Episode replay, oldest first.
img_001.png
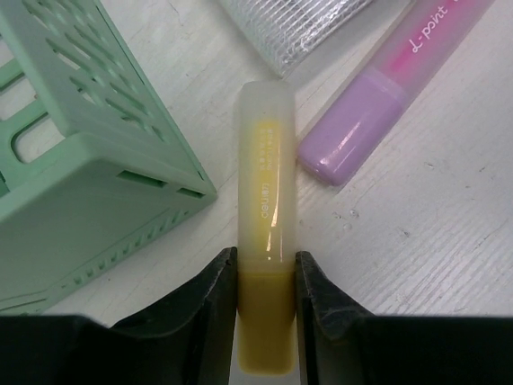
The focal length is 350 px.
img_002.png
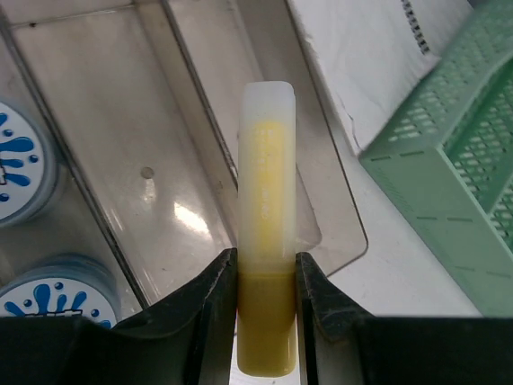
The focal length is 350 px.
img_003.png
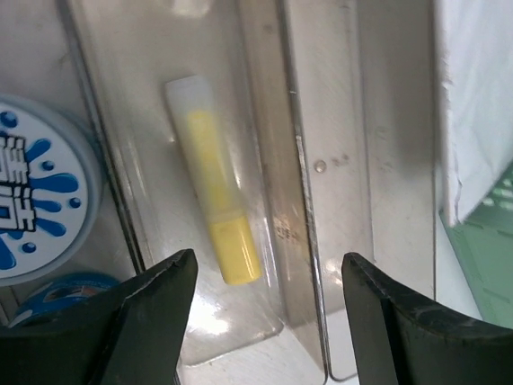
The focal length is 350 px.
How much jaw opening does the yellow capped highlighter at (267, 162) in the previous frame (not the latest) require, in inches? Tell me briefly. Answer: Maybe 0.9 inches.
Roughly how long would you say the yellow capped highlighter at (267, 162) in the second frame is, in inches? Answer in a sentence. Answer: It's 4.6 inches long.
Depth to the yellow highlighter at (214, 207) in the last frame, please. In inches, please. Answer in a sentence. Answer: The camera is 8.0 inches from the yellow highlighter at (214, 207) in the last frame.
